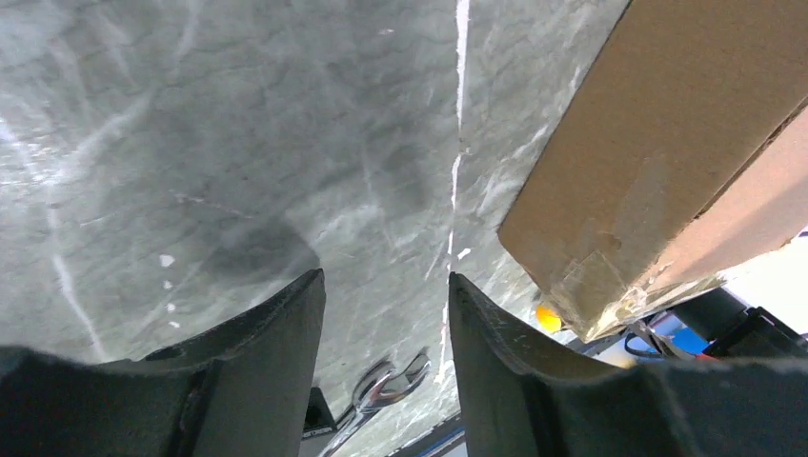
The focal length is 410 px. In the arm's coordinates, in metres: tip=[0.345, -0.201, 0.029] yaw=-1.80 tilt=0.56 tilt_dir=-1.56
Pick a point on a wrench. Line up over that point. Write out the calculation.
Wrench: pixel (385, 386)
Spot straight below the gripper: (364, 249)
Gap right in the picture ≈ 0.005 m
Gap up in the picture ≈ -0.120 m
Picture right, in the arm's axes = (cos(yaw), sin(yaw)) = (cos(-1.80), sin(-1.80)) = (-0.227, -0.974)
Picture up, in the arm's axes = (-sin(yaw), cos(yaw)) = (0.974, -0.227)
Move = gap right × picture right + gap up × picture up = 0.005 × (-0.227, -0.974) + (-0.120) × (0.974, -0.227) = (-0.118, 0.022) m
Target = tip + move = (0.345, -0.201) + (-0.118, 0.022) = (0.227, -0.179) m
Length of the move = √((-0.118)² + 0.022²) = 0.120 m
Lined up to begin with (within 0.02 m)? 0.120 ≥ 0.02, so no
